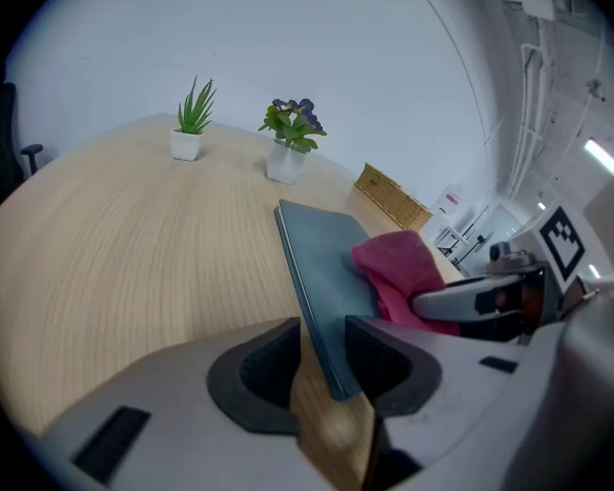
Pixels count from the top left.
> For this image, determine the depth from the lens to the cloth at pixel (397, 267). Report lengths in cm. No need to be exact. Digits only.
14
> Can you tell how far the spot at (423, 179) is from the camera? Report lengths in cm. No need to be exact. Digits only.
127
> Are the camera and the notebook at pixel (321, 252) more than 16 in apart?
No.
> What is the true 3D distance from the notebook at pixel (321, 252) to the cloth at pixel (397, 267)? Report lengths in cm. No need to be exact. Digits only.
8
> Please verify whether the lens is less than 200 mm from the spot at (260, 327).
Yes.
